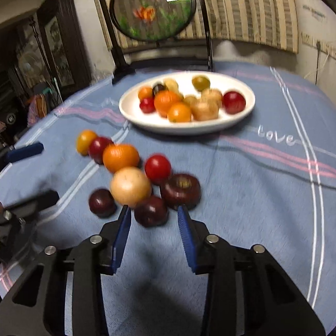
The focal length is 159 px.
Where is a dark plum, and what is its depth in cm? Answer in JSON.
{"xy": [151, 211], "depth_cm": 13.5}
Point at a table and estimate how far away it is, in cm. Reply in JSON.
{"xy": [247, 207], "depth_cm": 13.5}
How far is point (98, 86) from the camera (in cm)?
51.9
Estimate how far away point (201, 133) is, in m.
0.21
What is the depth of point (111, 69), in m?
1.31
